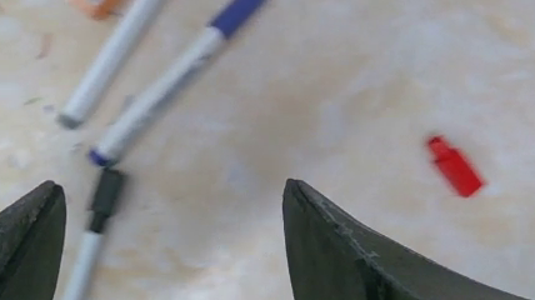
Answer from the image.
Question: To look directly at the purple-capped marker at pixel (160, 93), should a person facing the camera head-on turn right or left?
Answer: right

Question: If you stood where the camera is, facing the same way, which way, left or right, would you turn your head to look straight at the purple-capped marker at pixel (160, 93)?
Answer: left

